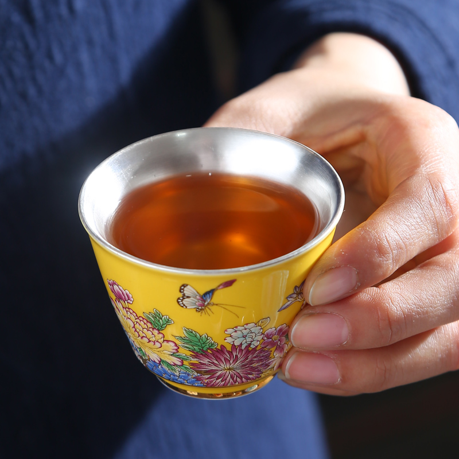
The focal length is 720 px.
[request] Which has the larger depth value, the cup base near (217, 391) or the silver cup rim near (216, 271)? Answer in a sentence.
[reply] The cup base is further.
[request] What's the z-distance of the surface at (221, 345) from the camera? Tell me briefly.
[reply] Estimated at 180 mm.
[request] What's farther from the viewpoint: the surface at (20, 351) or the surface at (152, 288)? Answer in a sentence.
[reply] My answer is the surface at (20, 351).
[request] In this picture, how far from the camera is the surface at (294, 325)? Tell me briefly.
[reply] Depth: 190 mm.
